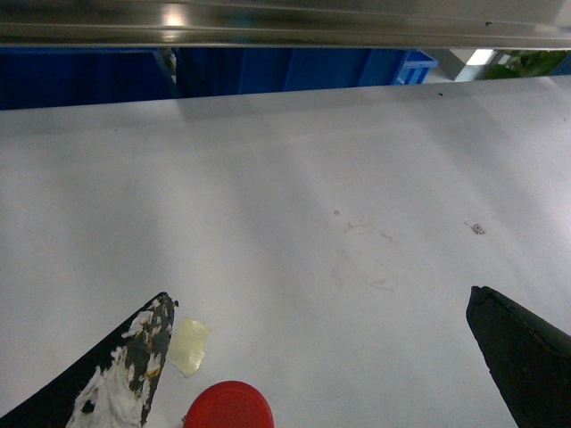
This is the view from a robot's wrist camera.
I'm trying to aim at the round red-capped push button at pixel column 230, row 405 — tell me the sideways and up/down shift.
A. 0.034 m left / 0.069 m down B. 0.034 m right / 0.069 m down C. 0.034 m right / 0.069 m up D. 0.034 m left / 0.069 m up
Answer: A
